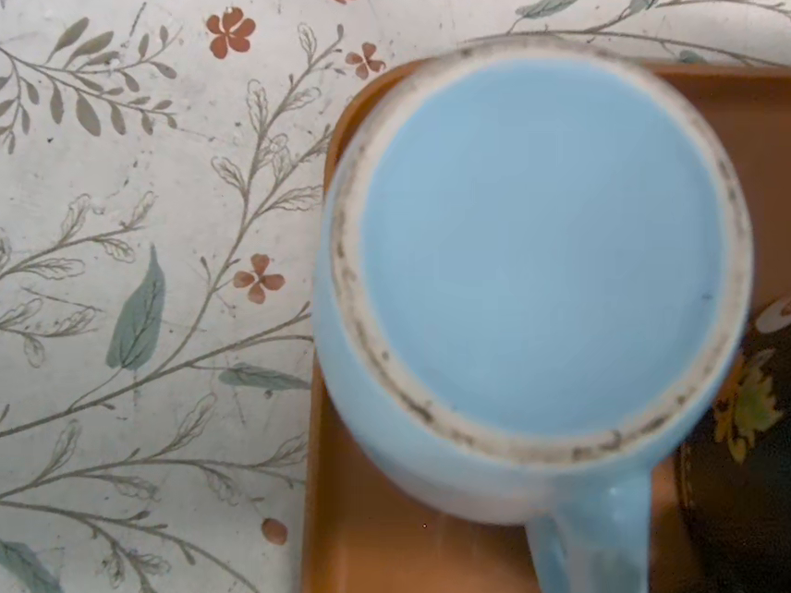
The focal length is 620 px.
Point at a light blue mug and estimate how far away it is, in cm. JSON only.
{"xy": [533, 276], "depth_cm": 8.5}
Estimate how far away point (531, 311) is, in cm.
8.3
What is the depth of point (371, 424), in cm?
8.4
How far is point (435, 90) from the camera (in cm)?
8.7
